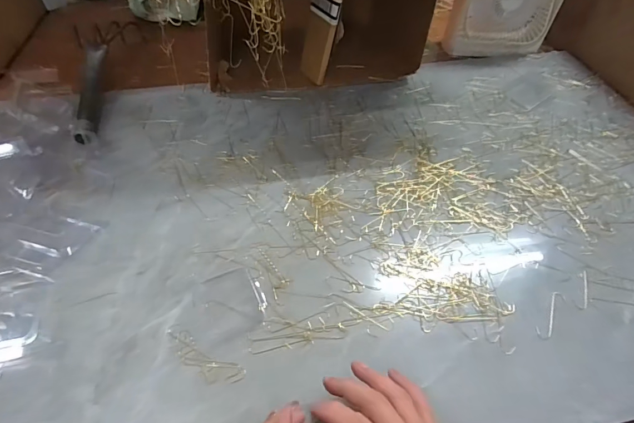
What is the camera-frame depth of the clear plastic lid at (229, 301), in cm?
39.9
